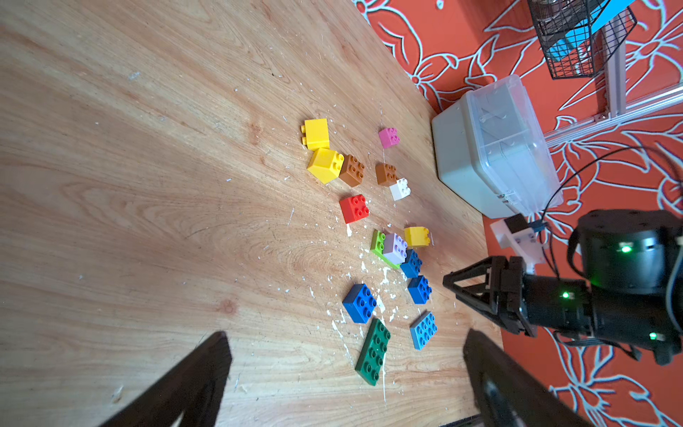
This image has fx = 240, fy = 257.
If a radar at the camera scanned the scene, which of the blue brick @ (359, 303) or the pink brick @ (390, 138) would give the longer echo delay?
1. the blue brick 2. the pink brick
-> 2
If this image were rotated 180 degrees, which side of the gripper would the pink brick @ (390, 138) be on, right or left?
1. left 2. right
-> 1
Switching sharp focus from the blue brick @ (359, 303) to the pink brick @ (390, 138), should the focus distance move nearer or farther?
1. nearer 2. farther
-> 2
